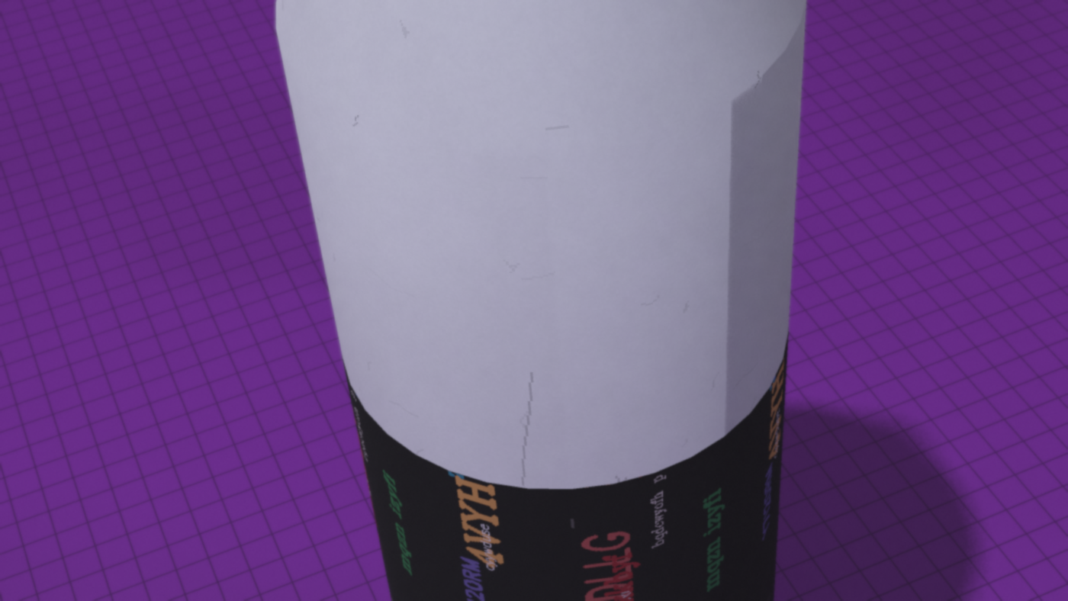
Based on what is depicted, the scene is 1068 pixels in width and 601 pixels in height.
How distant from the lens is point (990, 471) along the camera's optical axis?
504 millimetres

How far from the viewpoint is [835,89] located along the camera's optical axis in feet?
2.092

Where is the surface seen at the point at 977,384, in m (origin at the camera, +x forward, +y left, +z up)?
(0.529, -0.136, -0.026)

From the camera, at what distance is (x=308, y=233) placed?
23.58 inches

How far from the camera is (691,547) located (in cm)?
33.1

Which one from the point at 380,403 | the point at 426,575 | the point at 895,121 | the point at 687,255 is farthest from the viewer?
the point at 895,121

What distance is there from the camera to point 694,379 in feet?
0.981

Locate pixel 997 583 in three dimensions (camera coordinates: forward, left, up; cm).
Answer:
(47.6, -12.8, -7.8)

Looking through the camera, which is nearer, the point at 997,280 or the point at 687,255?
the point at 687,255

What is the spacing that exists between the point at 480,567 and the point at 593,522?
1.11 inches

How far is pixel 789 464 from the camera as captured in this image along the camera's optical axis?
51.1 cm

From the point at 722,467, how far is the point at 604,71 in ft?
0.319

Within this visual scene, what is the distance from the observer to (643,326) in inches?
11.19

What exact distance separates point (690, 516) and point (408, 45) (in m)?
0.114

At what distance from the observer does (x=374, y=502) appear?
0.356 m

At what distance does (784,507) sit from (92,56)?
1.132 feet

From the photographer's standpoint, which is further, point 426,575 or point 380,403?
point 426,575

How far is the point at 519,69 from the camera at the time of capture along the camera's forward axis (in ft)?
0.827

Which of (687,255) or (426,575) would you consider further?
(426,575)

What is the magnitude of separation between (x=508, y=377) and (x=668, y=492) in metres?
0.045

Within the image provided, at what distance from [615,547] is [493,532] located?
2.3 cm

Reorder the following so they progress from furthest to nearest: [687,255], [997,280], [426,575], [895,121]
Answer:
[895,121] > [997,280] > [426,575] > [687,255]

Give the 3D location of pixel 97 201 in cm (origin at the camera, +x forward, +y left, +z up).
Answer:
(61.8, 15.6, 3.5)
